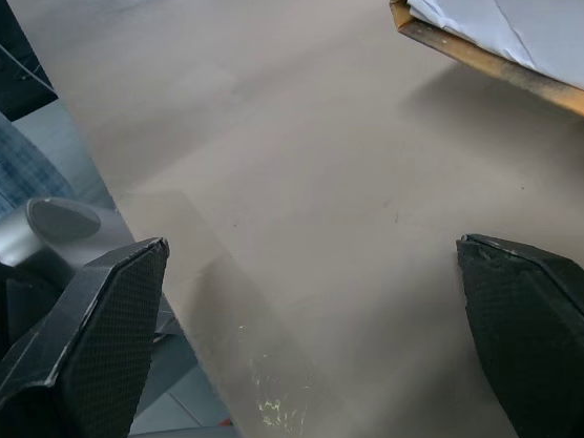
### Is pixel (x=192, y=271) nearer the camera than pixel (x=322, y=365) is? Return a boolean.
False

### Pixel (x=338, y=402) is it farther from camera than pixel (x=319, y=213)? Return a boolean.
False

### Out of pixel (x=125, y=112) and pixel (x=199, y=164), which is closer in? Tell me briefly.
Comparing how far pixel (x=125, y=112) and pixel (x=199, y=164) are from the camera, the nearer is pixel (x=199, y=164).

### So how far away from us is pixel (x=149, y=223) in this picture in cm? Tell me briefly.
Pixel (x=149, y=223) appears at a camera distance of 12.6 cm.

